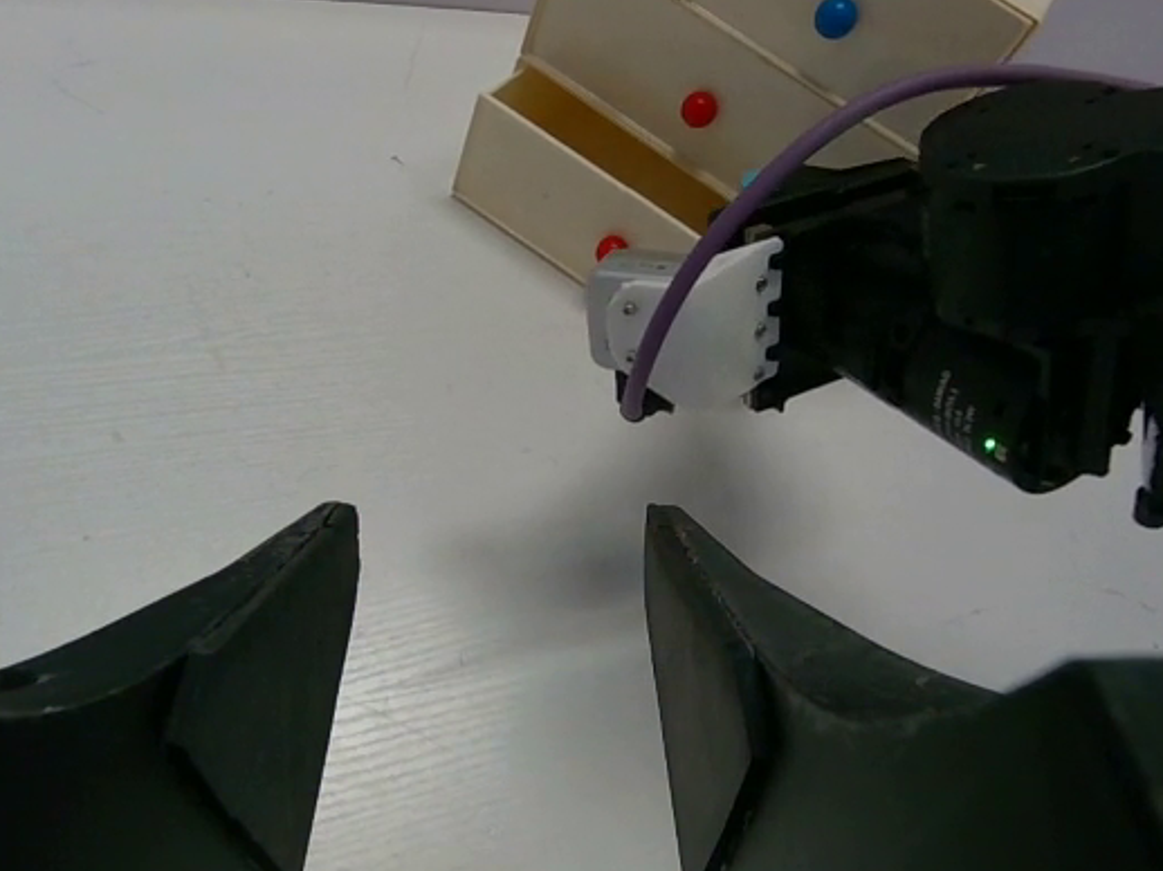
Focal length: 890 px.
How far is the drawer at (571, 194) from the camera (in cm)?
53.3
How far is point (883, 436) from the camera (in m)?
0.558
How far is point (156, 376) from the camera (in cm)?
43.4
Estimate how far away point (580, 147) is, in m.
0.538
